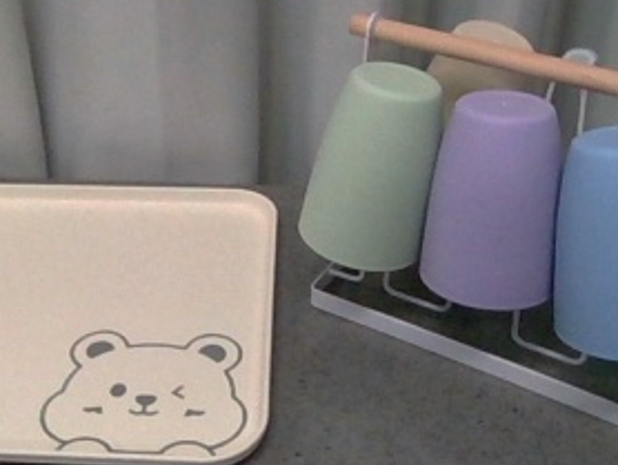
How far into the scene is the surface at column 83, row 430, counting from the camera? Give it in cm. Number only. 48.5
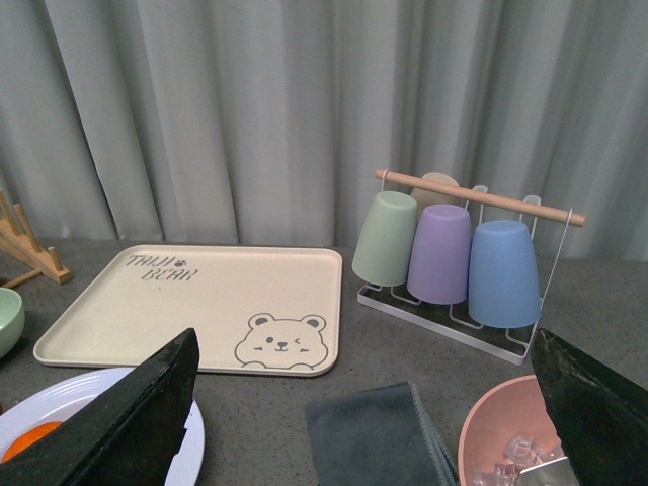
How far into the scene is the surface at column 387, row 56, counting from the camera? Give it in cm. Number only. 56.8
